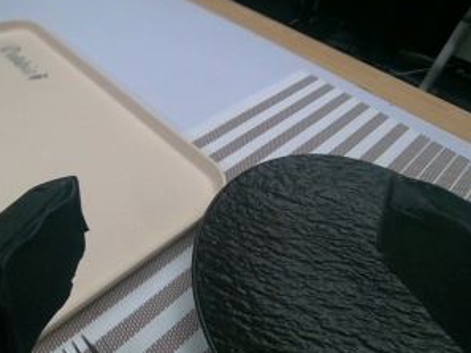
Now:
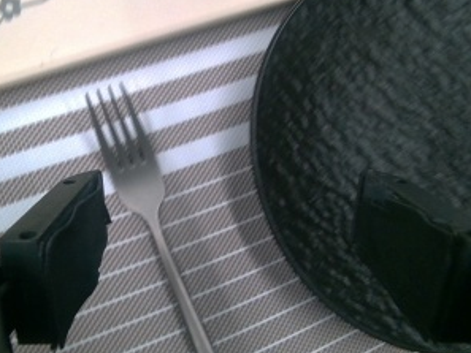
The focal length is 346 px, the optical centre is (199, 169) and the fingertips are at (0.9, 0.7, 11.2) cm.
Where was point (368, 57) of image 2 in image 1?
[270, 238]
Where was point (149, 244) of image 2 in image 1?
out of view
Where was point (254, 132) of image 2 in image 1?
[207, 330]
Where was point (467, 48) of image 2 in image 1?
[333, 203]
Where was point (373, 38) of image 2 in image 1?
[266, 225]
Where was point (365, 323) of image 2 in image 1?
out of view
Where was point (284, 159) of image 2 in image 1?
[243, 344]
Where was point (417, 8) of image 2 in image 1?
[285, 194]
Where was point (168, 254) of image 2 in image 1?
out of view
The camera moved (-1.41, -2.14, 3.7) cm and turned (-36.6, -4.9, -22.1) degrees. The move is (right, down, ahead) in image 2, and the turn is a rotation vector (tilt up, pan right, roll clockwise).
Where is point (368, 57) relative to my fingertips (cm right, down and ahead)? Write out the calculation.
Match in image 1: (270, 238)
Lens distortion: small
Corrected for the turn = (270, 238) rotated by (36.6, 4.9, 22.1) degrees = (318, 42)
Disparity in x = 318 - 368 = -50 px
Pixels from centre = 318 - 199 = 119 px
Depth = (focal length × move right - pixels from centre × move ahead) / disparity = (346 × (-1.41) - 119 × 3.7) / (-50) = (-487.86 - 440.3) / (-50) = -928.16 / (-50) = 18.6 cm
Right of the camera = (x - centre x) × depth / focal length = (368 - 199) × 18.6 / 346 = 9.1 cm
Down from the camera = (y - centre y) × depth / focal length = (57 - 169) × 18.6 / 346 = -6.0 cm
From the fingertips = (right, down, depth) - fingertips = (9.1, -6.0, 18.6) - (0.9, 0.7, 11.2) = (8.2, -6.7, 7.4) cm
Would the fingertips close on that exact spot? no
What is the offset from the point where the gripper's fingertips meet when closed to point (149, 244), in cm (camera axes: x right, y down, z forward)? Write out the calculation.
Match in image 1: out of view, so can't triangulate
Depth by eye ≈ 17.4 cm
Right of the camera = (x - centre x) × depth / focal length = (149 - 199) × 17.4 / 346 = -2.5 cm
Down from the camera = (y - centre y) × depth / focal length = (244 - 169) × 17.4 / 346 = 3.8 cm
From the fingertips = (right, down, depth) - fingertips = (-2.5, 3.8, 17.4) - (0.9, 0.7, 11.2) = (-3.4, 3.1, 6.2) cm
Would the fingertips close on that exact spot? no
